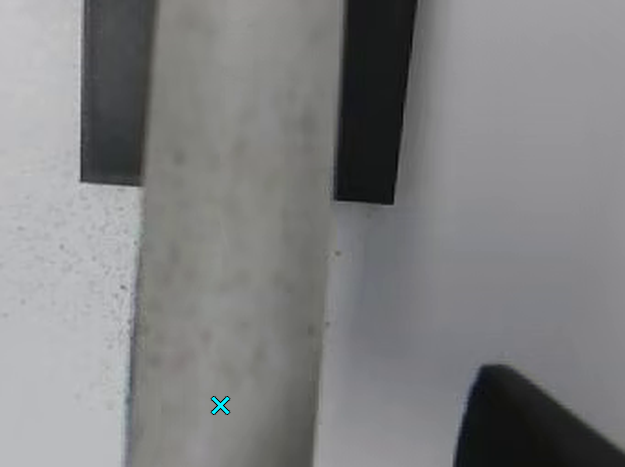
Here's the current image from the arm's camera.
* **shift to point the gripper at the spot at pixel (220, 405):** Right 0.0 inches; up 0.9 inches.
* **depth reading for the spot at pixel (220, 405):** 3.6 inches.
